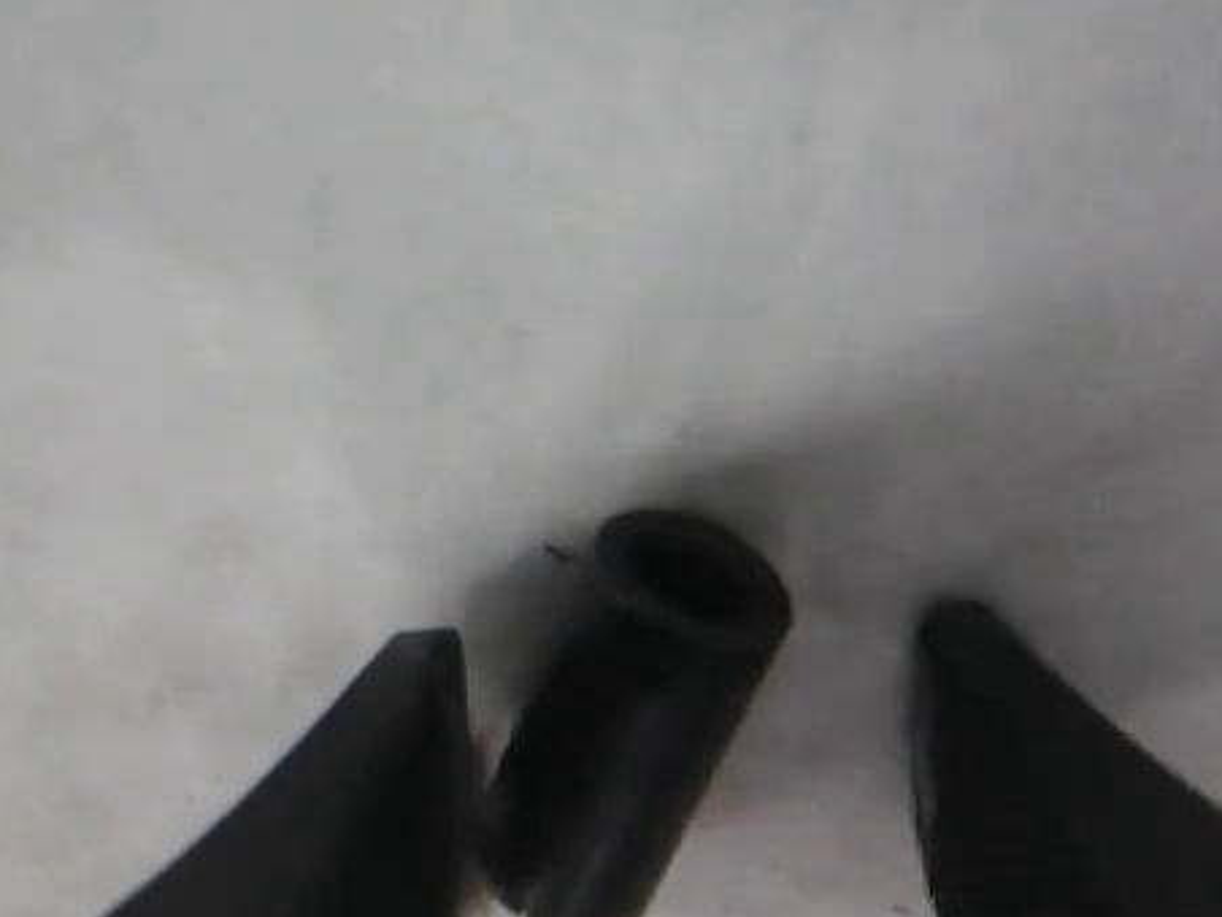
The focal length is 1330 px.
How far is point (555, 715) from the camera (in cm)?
11.7
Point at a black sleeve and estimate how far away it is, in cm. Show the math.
Position in the image: (628, 758)
Endpoints: (540, 682), (716, 770)
Span in the image = sqrt((716 - 540)**2 + (770 - 682)**2) = 197 px
Physical span ~ 1.7 cm
Depth = focal length * physical span / span in the image = 1330 * 1.7 / 197 = 11.5 cm
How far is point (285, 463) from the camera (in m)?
0.130
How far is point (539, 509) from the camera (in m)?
0.128
